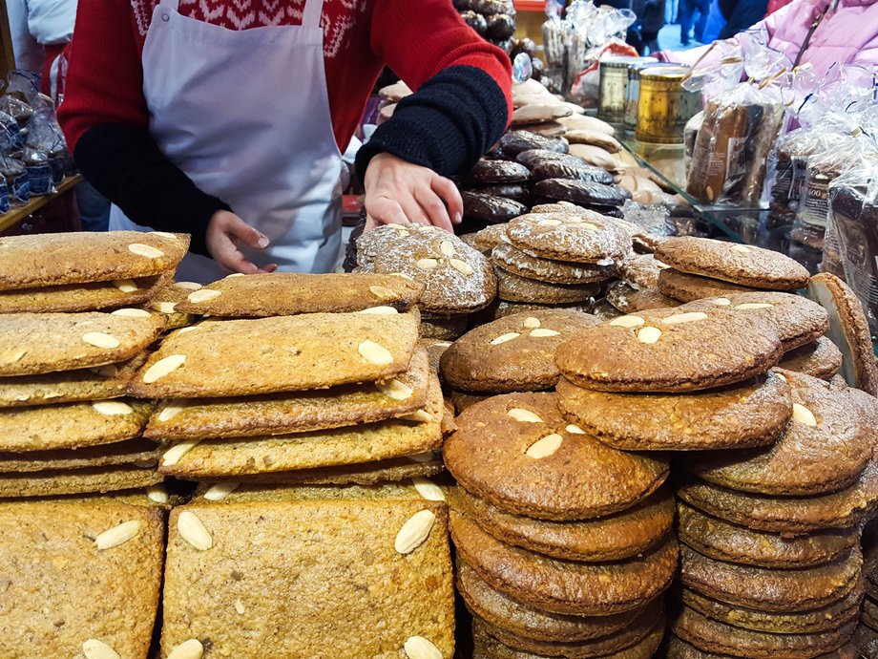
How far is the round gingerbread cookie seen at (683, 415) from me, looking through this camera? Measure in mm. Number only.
542
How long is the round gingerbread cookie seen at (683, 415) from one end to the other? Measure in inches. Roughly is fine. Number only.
5
